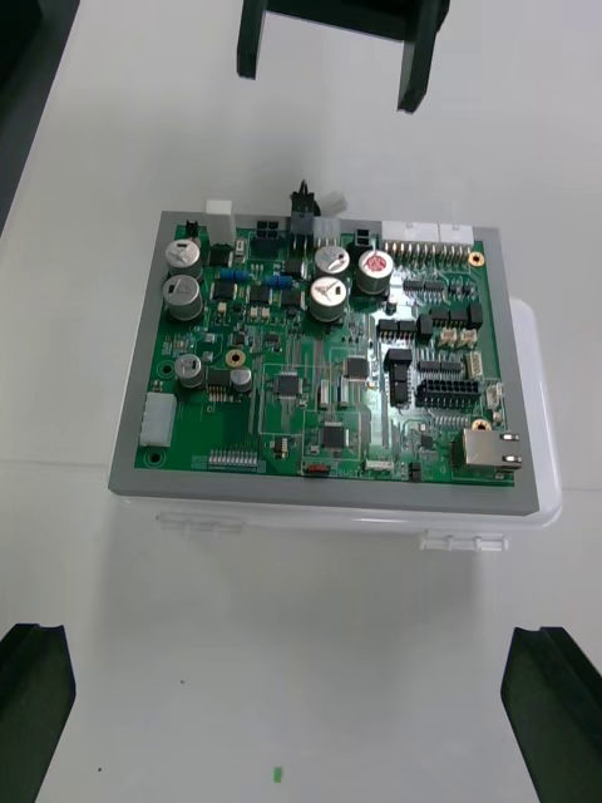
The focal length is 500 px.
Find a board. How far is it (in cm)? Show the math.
Pixel: (301, 403)
Edges: (156, 344), (498, 360)
Apparent span = sqrt((498 - 156)^2 + (360 - 344)^2) = 342 px
True span: about 17.0 cm
Depth = focal length * true span / apparent span = 500 * 17.0 / 342 = 24.9 cm
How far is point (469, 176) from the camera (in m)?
0.510
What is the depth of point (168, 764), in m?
0.309
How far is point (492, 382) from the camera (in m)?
0.238
